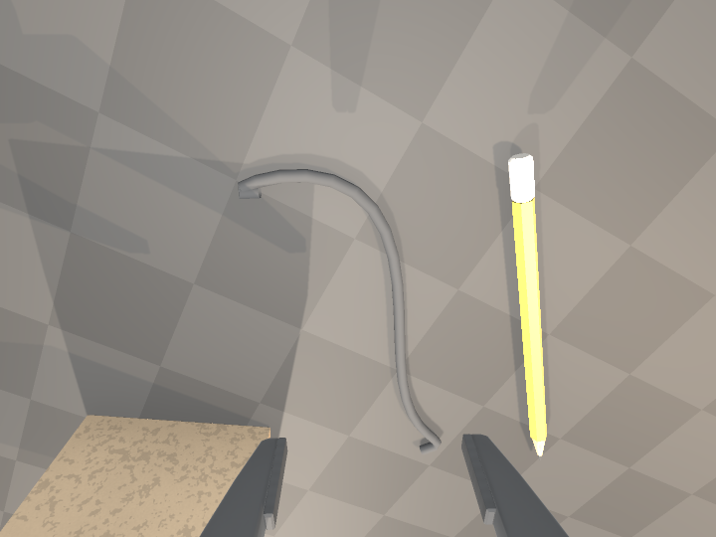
To be in line with the pencil, the fingertips should slide 59 millimetres to the right.
The lateral move that lines the hand up with the point at (1, 444) is 171 millimetres to the left.
Straight-line range from the fingertips to the point at (329, 223): 72 millimetres.
Centering the claw on the point at (112, 252) means moving it 92 millimetres to the left and 33 millimetres up.
